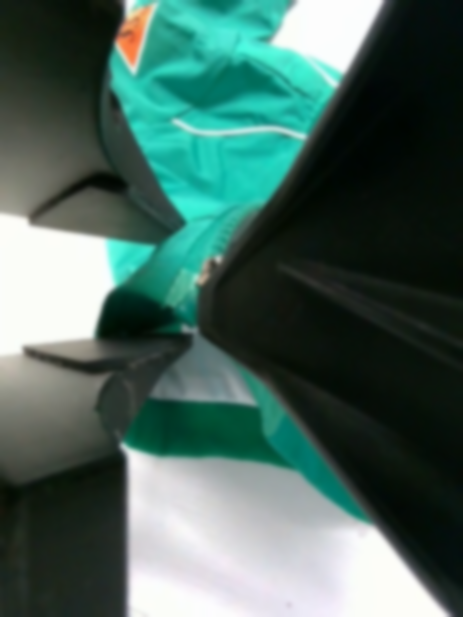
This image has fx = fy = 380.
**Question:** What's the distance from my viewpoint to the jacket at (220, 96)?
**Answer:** 35.2 cm

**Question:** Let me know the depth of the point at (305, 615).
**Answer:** 24.6 cm

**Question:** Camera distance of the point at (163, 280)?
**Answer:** 10.1 cm

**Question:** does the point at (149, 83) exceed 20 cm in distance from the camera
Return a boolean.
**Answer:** true

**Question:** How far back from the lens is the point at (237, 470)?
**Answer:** 27.5 cm

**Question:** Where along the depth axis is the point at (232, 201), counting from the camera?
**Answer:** 34.8 cm

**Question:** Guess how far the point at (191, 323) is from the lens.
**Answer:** 9.8 cm

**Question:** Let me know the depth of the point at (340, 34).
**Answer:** 41.8 cm

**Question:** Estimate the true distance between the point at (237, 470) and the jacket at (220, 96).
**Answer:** 32.5 cm

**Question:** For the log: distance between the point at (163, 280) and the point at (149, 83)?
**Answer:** 32.5 cm

